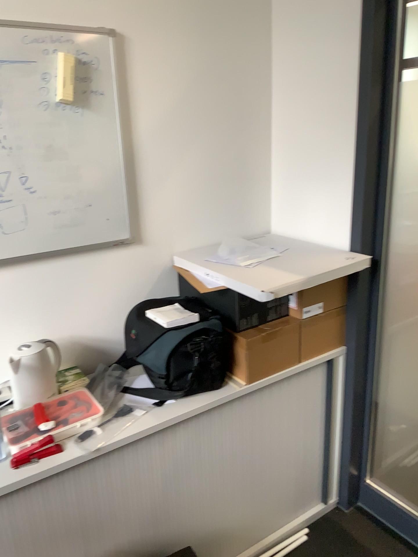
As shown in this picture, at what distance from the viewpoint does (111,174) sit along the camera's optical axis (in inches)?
62.5

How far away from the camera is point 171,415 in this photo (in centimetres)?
145

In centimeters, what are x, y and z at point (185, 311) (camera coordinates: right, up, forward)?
(-8, -13, 156)

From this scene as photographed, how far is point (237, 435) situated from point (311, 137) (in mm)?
1148

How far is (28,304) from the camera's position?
1.55m

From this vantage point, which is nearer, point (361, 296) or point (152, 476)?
point (152, 476)

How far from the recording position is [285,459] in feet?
5.97

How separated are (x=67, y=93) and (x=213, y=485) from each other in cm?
140

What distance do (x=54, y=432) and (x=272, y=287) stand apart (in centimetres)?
76

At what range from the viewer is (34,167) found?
1438 millimetres

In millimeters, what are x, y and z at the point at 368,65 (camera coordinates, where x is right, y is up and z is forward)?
(526, 682, 1524)

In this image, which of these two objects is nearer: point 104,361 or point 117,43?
point 117,43

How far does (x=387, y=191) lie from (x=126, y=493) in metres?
1.36

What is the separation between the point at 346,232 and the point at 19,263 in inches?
45.5

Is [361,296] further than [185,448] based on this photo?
Yes

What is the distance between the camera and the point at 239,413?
1617mm

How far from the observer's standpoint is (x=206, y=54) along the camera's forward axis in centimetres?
172

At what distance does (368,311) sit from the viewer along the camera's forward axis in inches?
70.2

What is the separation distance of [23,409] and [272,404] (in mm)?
851

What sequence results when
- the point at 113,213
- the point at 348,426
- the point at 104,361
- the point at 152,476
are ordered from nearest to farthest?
1. the point at 152,476
2. the point at 113,213
3. the point at 104,361
4. the point at 348,426

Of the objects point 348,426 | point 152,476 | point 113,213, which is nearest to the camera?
point 152,476

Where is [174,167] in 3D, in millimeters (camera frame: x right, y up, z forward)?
(-128, 396, 1747)

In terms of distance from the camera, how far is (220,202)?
190 cm
